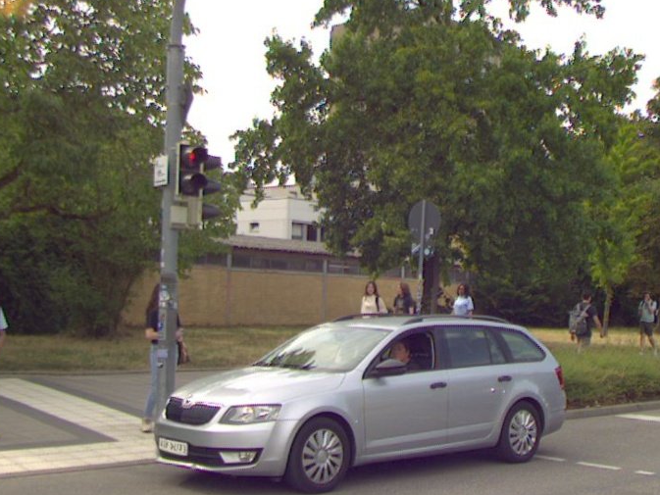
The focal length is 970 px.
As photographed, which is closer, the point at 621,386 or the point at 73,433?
the point at 73,433

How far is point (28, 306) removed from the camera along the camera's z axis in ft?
83.0

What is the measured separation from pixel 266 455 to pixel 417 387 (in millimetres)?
1642

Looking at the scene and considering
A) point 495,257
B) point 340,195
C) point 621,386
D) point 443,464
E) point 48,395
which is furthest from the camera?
point 340,195

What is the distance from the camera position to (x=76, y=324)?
24.0m

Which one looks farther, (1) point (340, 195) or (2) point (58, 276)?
(1) point (340, 195)

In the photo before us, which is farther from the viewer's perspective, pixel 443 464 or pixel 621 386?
pixel 621 386

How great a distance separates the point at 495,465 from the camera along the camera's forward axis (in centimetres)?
936

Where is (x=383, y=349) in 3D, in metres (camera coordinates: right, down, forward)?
(0.49, 0.89, 8.75)

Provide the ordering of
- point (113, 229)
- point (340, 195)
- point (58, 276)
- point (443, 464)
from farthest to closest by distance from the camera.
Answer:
1. point (340, 195)
2. point (58, 276)
3. point (113, 229)
4. point (443, 464)

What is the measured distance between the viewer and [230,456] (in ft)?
26.0

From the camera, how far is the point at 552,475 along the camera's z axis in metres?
8.75

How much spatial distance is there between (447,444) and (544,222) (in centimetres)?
1691

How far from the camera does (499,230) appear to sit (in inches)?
1108

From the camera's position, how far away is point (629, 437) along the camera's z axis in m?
11.3

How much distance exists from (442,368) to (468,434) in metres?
0.70

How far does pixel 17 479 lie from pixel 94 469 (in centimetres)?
85

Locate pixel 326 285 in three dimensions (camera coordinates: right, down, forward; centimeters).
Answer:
(-14, 151, 3896)

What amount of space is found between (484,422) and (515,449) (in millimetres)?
641

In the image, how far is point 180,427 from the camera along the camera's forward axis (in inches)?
319

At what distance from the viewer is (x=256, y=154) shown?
3111cm

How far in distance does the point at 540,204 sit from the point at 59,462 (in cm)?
1710

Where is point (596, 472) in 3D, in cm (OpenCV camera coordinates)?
(249, 203, 894)
